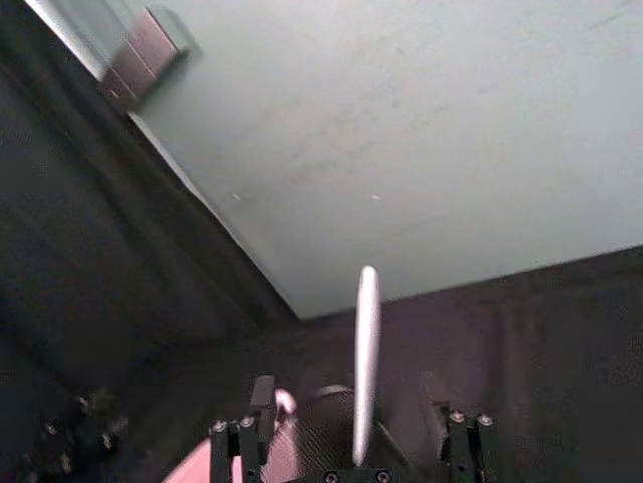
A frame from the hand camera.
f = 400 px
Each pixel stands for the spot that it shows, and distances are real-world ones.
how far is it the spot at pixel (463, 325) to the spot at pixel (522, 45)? 40.8 centimetres
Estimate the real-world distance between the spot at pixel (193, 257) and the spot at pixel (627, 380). 88.6 centimetres
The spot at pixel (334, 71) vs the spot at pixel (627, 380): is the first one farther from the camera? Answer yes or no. yes
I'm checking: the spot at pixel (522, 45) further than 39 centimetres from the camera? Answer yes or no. yes
